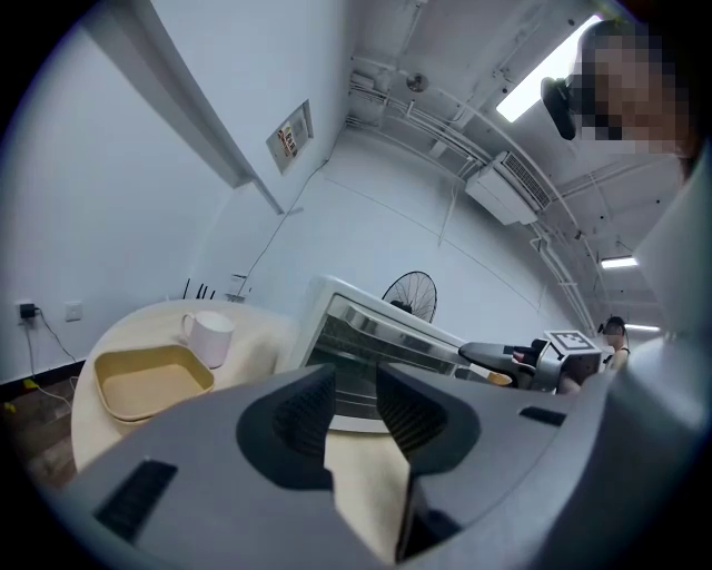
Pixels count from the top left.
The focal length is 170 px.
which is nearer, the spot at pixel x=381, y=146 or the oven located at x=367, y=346 The oven located at x=367, y=346
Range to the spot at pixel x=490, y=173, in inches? 54.0 in
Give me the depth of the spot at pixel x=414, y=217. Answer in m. 1.900 m
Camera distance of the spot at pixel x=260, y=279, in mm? 1624 mm
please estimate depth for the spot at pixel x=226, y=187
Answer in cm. 87.4 cm
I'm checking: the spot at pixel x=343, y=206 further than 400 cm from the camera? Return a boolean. False
